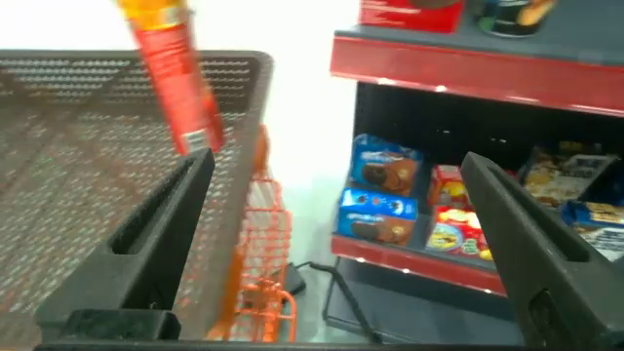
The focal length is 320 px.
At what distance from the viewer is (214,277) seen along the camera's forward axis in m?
0.23

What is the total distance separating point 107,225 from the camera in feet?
1.12

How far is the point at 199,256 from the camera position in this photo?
315mm

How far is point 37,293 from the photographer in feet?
0.97

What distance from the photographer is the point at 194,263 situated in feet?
1.02

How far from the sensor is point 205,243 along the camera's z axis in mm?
323

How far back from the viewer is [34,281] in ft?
1.00
